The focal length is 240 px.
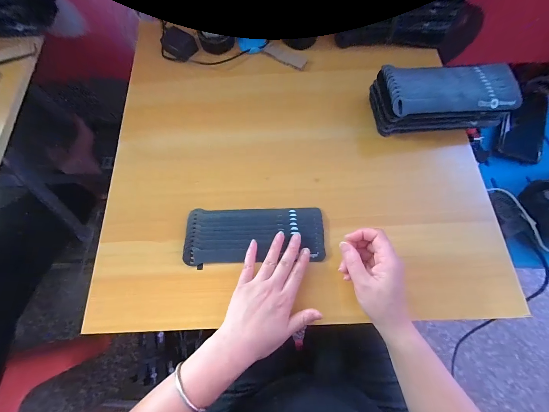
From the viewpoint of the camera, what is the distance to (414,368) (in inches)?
10.48

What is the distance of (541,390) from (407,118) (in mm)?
1024

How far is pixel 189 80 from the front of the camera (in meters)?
0.474

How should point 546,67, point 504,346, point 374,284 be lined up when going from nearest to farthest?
point 374,284 < point 504,346 < point 546,67

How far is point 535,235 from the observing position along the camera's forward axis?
0.413 m

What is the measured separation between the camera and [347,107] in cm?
47.9

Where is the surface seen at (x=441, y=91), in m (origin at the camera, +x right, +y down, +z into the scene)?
(0.268, -0.183, 0.384)

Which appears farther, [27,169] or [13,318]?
[27,169]

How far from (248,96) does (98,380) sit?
91.6 cm

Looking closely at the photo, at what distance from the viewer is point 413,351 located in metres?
0.270

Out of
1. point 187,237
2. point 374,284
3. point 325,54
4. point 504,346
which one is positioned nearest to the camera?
point 374,284

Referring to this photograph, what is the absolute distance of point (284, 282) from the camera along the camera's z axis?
1.007 feet

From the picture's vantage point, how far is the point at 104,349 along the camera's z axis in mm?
715

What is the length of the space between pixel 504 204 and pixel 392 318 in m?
0.369

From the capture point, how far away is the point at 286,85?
490 millimetres

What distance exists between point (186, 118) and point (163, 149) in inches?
2.93

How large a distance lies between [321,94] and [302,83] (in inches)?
1.85

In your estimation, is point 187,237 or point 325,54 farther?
point 325,54

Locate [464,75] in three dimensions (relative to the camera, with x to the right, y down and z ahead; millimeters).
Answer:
(321, -221, 404)

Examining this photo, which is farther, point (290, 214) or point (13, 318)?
point (13, 318)

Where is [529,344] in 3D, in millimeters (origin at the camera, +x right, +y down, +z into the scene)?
(810, 439, 761)

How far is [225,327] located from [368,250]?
200 millimetres

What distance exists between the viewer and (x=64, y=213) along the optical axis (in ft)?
2.228
